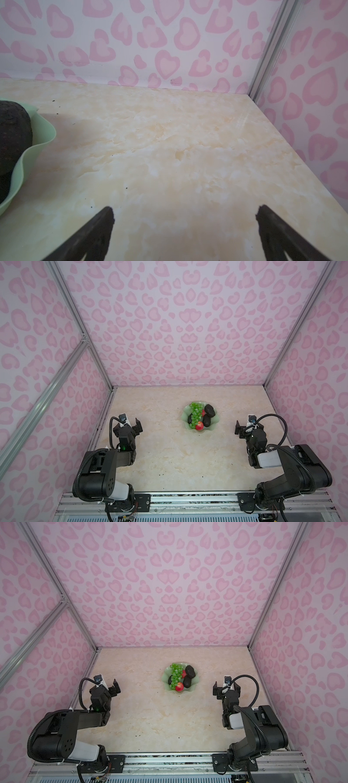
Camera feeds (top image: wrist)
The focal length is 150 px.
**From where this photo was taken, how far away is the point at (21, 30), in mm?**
~382 mm.

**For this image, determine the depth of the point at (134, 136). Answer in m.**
~0.282 m.

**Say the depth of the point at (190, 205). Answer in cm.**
~19.3 cm.

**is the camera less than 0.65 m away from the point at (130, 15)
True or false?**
True.

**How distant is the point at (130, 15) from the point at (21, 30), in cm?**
~26.3 cm.

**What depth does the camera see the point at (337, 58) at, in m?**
~0.261 m.

